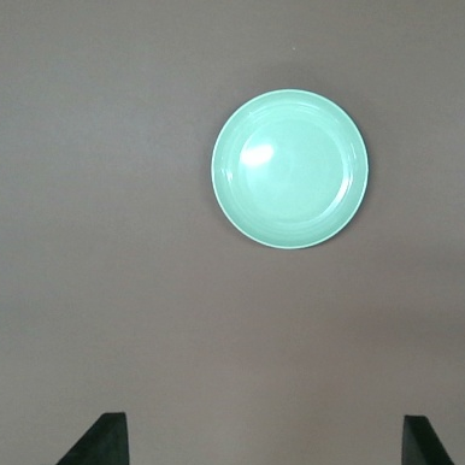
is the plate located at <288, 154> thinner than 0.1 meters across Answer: nope
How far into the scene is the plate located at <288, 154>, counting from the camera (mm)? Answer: The plate located at <288, 154> sits about 609 millimeters away.
